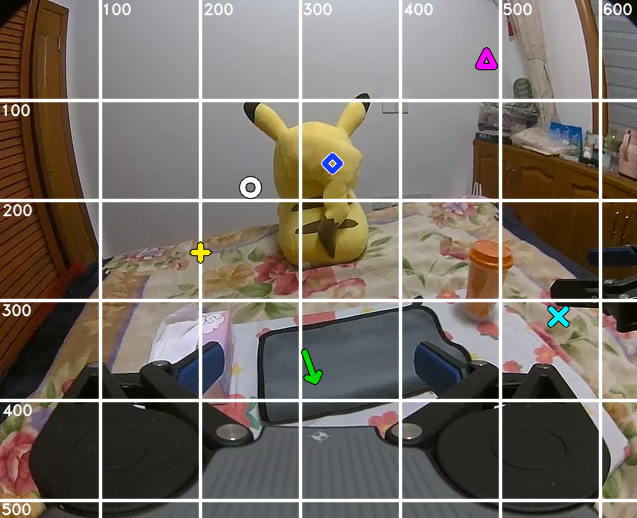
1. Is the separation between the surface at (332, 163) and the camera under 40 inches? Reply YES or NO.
YES
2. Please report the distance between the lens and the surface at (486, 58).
54.1 inches
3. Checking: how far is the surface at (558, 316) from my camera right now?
18.6 inches
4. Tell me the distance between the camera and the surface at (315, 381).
15.0 inches
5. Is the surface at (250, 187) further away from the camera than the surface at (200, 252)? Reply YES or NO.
YES
